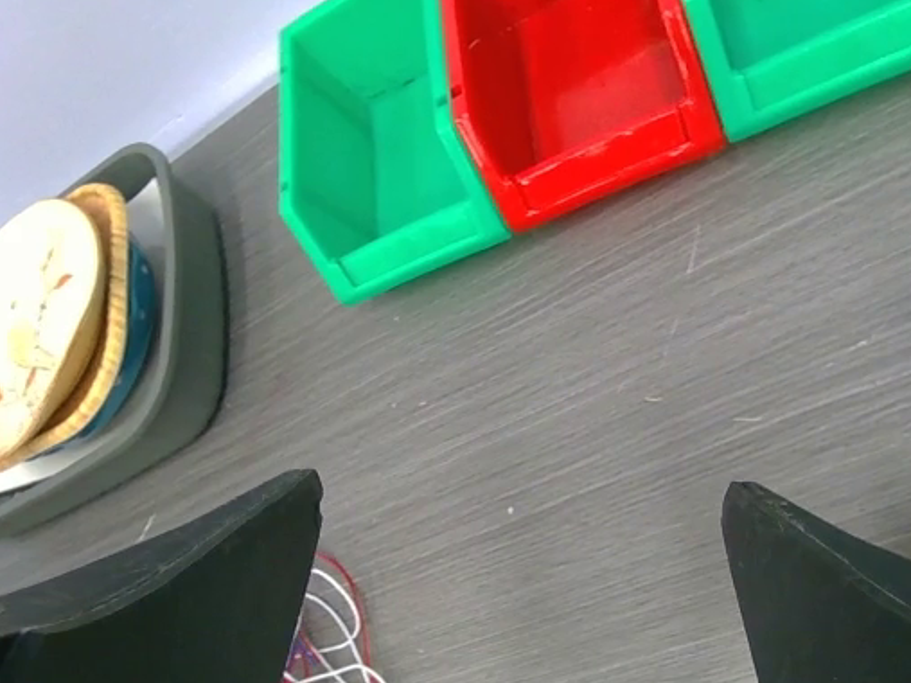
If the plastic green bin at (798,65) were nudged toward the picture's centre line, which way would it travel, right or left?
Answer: left
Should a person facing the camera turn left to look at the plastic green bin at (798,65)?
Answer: yes
